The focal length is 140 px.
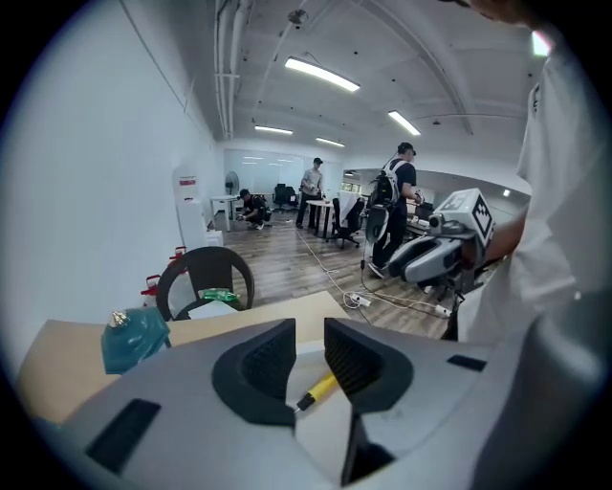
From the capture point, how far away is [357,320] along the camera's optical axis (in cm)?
120.5

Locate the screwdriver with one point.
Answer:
(320, 389)

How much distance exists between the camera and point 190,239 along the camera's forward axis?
160.0cm

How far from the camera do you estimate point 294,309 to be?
341 millimetres

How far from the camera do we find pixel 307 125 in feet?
13.629

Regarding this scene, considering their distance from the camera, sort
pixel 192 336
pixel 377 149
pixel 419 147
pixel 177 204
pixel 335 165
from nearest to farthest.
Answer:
pixel 192 336
pixel 177 204
pixel 419 147
pixel 377 149
pixel 335 165

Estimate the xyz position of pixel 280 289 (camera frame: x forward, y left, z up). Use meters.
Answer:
(1.538, 0.301, -0.477)

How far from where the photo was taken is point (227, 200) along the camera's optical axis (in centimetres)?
286.2

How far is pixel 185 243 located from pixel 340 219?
90.06 inches

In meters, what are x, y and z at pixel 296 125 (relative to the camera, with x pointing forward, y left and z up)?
(4.086, 0.378, 4.137)

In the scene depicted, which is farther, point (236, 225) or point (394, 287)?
point (236, 225)

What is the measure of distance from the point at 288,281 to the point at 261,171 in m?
4.333

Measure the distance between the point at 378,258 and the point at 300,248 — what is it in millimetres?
1304

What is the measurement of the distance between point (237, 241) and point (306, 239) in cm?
137.6

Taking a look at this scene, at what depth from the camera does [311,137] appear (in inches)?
175.44

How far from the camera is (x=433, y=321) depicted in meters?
1.119

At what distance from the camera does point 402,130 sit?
128.51 inches

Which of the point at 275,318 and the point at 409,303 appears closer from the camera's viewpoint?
the point at 275,318
